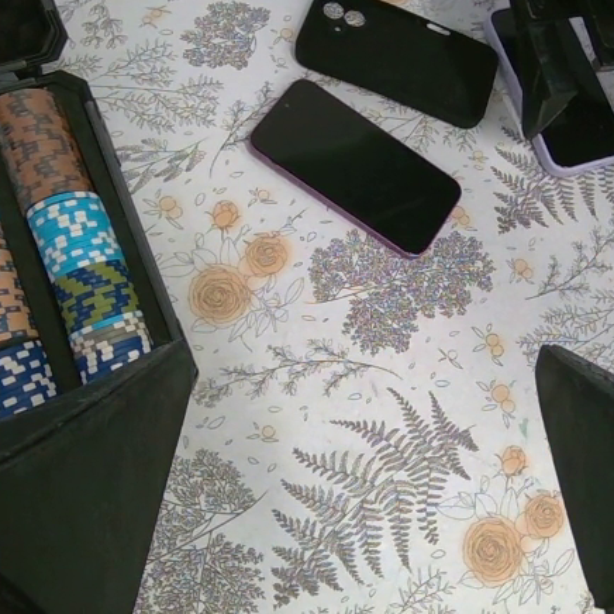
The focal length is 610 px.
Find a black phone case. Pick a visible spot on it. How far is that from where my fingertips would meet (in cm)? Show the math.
Where the fingertips would meet: at (355, 358), depth ≈ 14.9 cm
Black phone case: at (400, 57), depth ≈ 46.5 cm
Ahead = object depth - fingertip depth = 46.5 - 14.9 = 31.6 cm
Right of the fingertips ≈ 3.0 cm
Down from the fingertips ≈ -19.2 cm
Total distance = √(ahead² + right² + down²) = √(31.6² + 3.0² + (-19.2)²) = 37.1 cm
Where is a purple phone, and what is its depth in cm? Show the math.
Position in the image: (314, 138)
Opposite edges: (270, 110), (442, 226)
Span in pixels = √((442 - 270)² + (226 - 110)²) = 207 px
Actual span ≈ 14.6 cm
Distance from the camera = focal length × actual span / span in pixels = 610 × 14.6 / 207 = 43.0 cm
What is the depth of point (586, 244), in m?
0.46
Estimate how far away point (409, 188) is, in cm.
43.2
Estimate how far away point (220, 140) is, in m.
0.42
